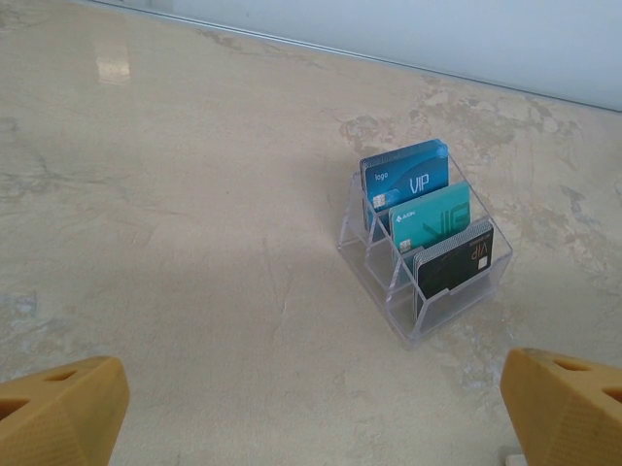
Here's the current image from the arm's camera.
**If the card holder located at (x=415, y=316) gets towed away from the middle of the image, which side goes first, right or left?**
Right

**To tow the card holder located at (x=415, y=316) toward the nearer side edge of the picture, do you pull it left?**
No

